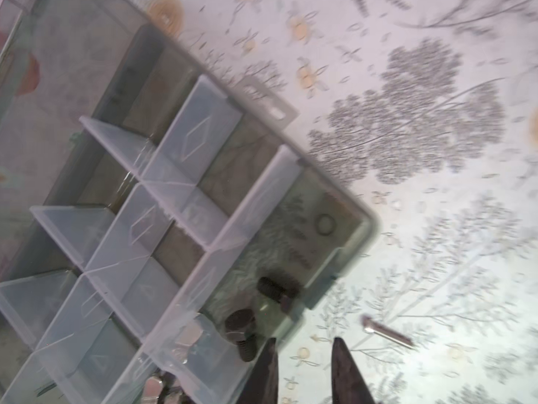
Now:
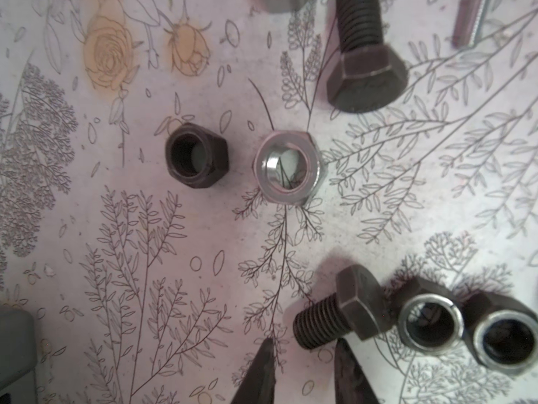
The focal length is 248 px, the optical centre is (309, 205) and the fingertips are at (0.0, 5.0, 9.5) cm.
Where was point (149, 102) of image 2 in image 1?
out of view
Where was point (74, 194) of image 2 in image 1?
[459, 177]
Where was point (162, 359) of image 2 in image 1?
[443, 311]
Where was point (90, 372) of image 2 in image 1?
[375, 282]
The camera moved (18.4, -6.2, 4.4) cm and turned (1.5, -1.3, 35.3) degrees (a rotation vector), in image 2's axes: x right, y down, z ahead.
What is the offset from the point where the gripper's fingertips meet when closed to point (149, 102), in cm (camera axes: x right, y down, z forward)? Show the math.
Same point in image 1: out of view, so can't triangulate
Depth ≈ 10.2 cm
Right of the camera ≈ -6.6 cm
Down from the camera ≈ -4.0 cm
Offset = (right, down, depth) - fingertips = (-6.6, -4.0, 10.2) - (0.0, 5.0, 9.5) = (-6.6, -9.0, 0.7) cm
Is that point where the fingertips would close? no
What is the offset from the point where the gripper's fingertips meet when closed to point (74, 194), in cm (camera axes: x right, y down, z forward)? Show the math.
Same point in image 1: (459, 177)
Lens distortion: small
Corrected for the turn = (459, 177) rotated by (-1.5, 1.3, -35.3) degrees = (423, 99)
Shift in x = 423 - 74 = 349 px
Pixels from centre = 423 - 309 = 114 px
Depth = (focal length × move right - pixels from centre × move ahead) / shift = (248 × 18.4 - 114 × 4.4) / 349 = (4563.2 - 501.6) / 349 = 4061.6 / 349 = 11.6 cm
Right of the camera = (x - centre x) × depth / focal length = (74 - 309) × 11.6 / 248 = -11.0 cm
Down from the camera = (y - centre y) × depth / focal length = (194 - 205) × 11.6 / 248 = -0.5 cm
Offset = (right, down, depth) - fingertips = (-11.0, -0.5, 11.6) - (0.0, 5.0, 9.5) = (-11.0, -5.5, 2.1) cm
Is that point where the fingertips would close? no
